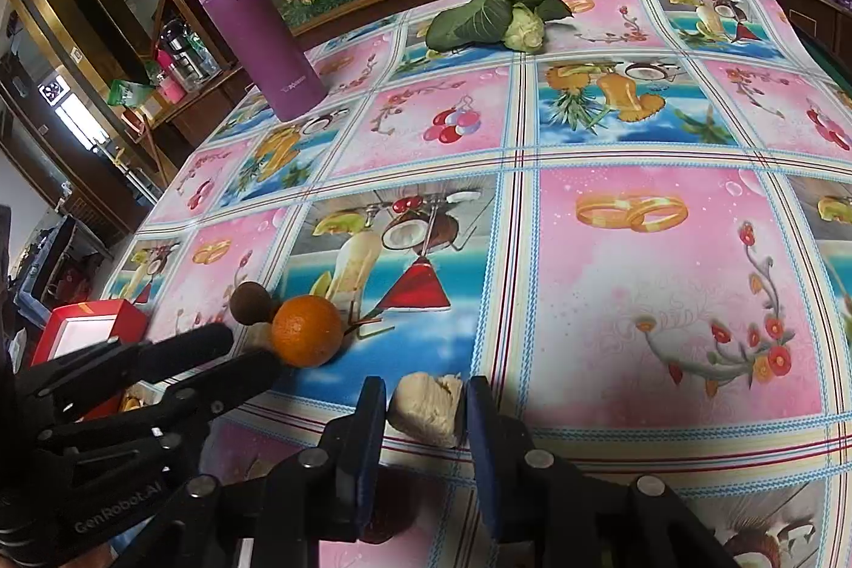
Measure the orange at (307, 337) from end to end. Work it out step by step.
Real size ≈ 3.1 cm
Opposite edges: (307, 295), (307, 367)
Size in pixels = 367 - 295 = 72 px
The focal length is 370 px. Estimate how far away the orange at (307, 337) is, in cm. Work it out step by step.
Distance from the camera = focal length * real size / size in pixels = 370 * 3.1 / 72 = 15.9 cm
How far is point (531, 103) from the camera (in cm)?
21.9
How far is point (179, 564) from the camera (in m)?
0.042
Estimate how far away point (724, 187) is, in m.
0.133
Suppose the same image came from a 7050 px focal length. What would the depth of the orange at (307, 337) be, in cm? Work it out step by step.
Distance from the camera = focal length * real size / size in pixels = 7050 * 3.1 / 72 = 303.5 cm
